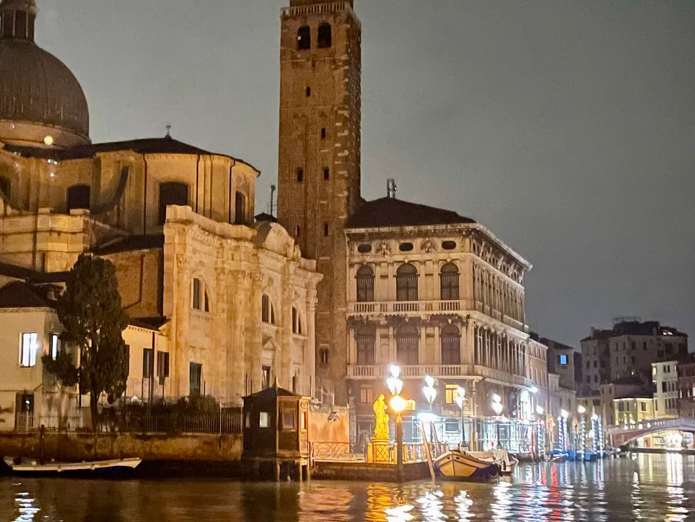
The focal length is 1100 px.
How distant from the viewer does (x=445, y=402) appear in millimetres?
63613

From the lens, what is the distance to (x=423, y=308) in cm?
6440

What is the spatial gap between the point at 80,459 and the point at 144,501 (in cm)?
1251

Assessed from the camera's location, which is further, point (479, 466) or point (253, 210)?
point (253, 210)

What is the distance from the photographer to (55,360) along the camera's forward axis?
137 ft

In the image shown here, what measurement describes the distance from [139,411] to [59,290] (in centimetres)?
631

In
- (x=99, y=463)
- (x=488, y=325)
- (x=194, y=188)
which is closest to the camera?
(x=99, y=463)

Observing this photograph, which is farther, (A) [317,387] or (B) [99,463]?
(A) [317,387]

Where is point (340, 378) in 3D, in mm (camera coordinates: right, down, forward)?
(-504, 6960, 65496)

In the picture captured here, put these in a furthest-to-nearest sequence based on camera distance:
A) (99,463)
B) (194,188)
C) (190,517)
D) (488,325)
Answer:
(488,325)
(194,188)
(99,463)
(190,517)

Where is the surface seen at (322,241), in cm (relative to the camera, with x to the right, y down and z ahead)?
(-153, -111, 6546)

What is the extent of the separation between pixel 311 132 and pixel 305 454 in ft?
90.9

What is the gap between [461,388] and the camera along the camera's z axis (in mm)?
63574

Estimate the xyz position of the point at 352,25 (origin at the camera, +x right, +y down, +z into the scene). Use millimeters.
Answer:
(182, -13917, 65976)

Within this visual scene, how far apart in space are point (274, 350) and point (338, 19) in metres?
20.8

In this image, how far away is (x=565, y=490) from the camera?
4091 cm

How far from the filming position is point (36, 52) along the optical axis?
203 feet

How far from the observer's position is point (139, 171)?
183ft

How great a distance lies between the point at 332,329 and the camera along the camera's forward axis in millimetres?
65518

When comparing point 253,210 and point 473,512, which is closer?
point 473,512

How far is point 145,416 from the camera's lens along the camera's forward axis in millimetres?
43909

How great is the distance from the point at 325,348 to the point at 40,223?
20.1 metres

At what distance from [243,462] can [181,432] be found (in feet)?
8.81
